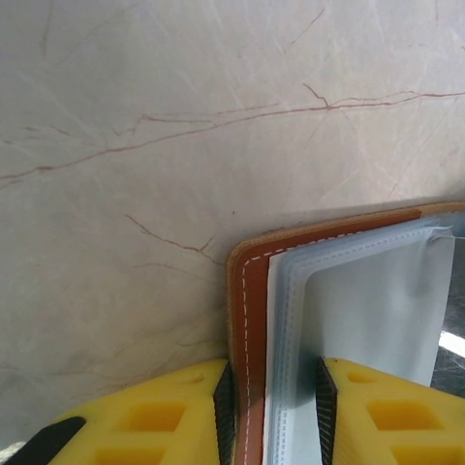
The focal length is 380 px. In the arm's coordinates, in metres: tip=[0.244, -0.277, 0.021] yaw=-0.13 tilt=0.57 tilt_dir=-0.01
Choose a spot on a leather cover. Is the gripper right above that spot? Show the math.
Leather cover: at (249, 259)
Going straight down, the gripper lands at: (275, 377)
Offset right in the picture ≈ -0.006 m
Offset up in the picture ≈ 0.033 m
Picture right, in the arm's axes = (cos(yaw), sin(yaw)) = (cos(-0.13), sin(-0.13)) = (0.992, -0.130)
Picture up, in the arm's axes = (-sin(yaw), cos(yaw)) = (0.130, 0.992)
Move = offset right × picture right + offset up × picture up = -0.006 × (0.992, -0.130) + 0.033 × (0.130, 0.992) = (-0.002, 0.034) m
New position = tip + move = (0.244, -0.277) + (-0.002, 0.034) = (0.242, -0.243) m
Length of the move = √((-0.002)² + 0.034²) = 0.034 m
Lined up (within 0.02 m)? 0.034 ≥ 0.02, so no
